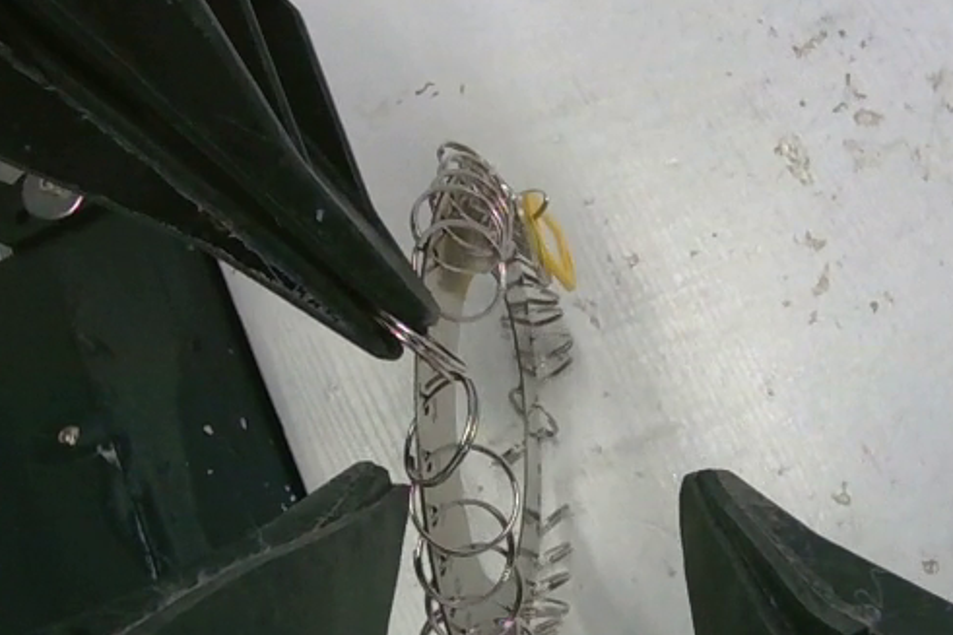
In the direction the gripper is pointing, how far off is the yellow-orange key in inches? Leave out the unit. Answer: 6.7
